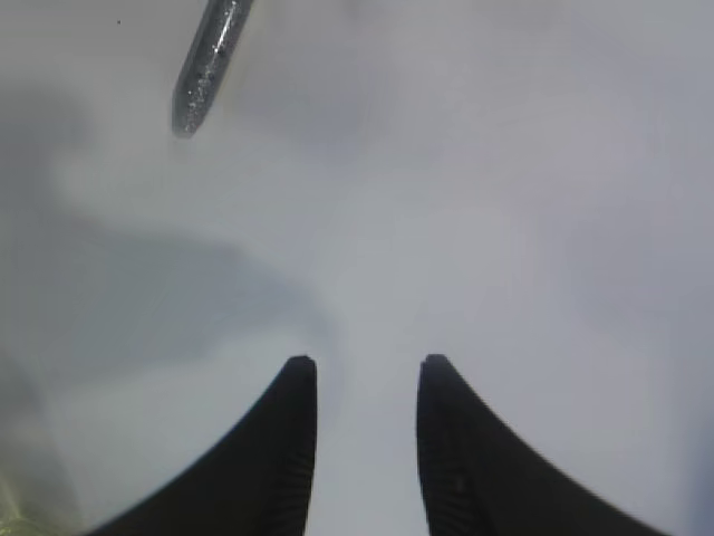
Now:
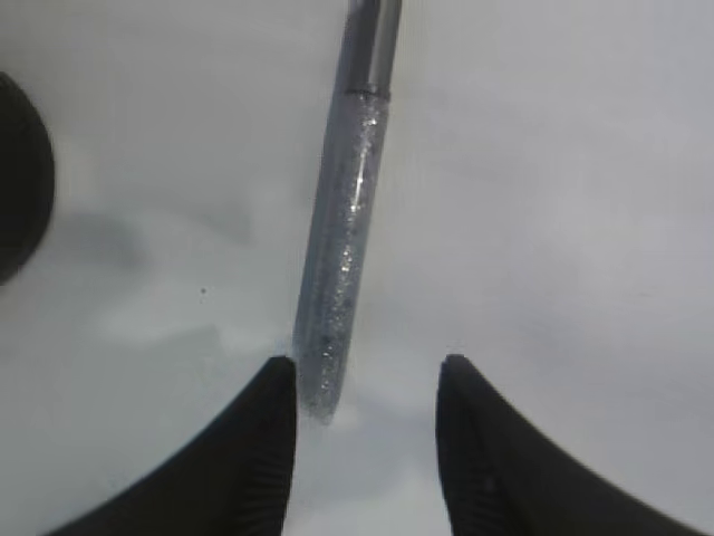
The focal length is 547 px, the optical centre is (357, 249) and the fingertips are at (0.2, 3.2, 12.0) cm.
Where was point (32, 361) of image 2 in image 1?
out of view
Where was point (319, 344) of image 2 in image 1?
[192, 79]
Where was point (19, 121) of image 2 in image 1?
out of view
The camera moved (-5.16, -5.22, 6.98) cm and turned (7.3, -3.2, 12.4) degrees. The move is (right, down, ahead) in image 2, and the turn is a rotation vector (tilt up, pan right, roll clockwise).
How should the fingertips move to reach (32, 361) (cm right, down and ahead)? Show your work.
Match in image 1: out of view, so can't triangulate
Estimated depth: about 17.4 cm
Right of the camera: about -10.2 cm
Down from the camera: about 3.5 cm
From the fingertips = (right, down, depth) - fingertips = (-10.2, 3.5, 17.4) - (0.2, 3.2, 12.0) = (-10.4, 0.3, 5.4) cm
Between the fingers? no
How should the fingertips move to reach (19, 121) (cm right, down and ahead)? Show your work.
Match in image 1: out of view, so can't triangulate
Estimated depth: about 15.2 cm
Right of the camera = (x - centre x) * depth / focal length = (19 - 357) * 15.2 / 547 = -9.4 cm
Down from the camera = (y - centre y) * depth / focal length = (121 - 249) * 15.2 / 547 = -3.6 cm
From the fingertips = (right, down, depth) - fingertips = (-9.4, -3.6, 15.2) - (0.2, 3.2, 12.0) = (-9.6, -6.8, 3.2) cm
Between the fingers? no
